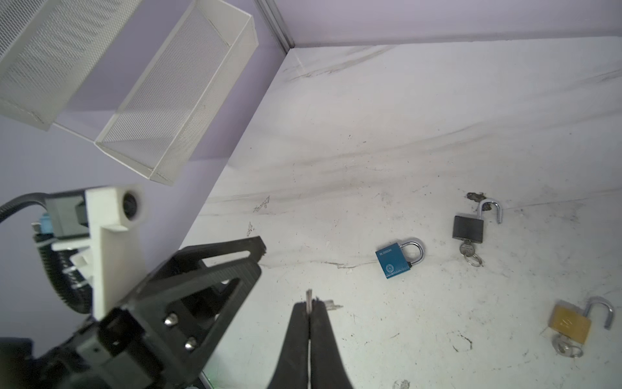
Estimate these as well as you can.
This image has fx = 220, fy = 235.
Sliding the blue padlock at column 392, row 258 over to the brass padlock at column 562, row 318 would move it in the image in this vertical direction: down.
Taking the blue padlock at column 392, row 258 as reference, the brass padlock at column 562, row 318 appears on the right side in the photo.
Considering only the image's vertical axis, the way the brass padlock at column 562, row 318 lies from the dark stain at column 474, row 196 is down.
